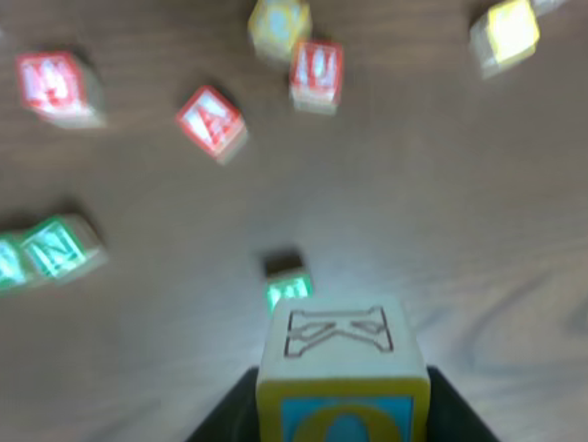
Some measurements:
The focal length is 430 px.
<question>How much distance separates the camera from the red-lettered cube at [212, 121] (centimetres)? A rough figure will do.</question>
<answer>27</answer>
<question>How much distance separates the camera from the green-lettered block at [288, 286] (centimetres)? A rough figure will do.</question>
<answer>28</answer>
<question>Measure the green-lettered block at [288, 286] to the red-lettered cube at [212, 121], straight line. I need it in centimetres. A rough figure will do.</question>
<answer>11</answer>
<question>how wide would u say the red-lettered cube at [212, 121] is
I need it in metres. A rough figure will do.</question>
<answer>0.03</answer>
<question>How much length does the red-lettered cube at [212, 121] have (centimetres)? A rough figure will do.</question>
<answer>5</answer>
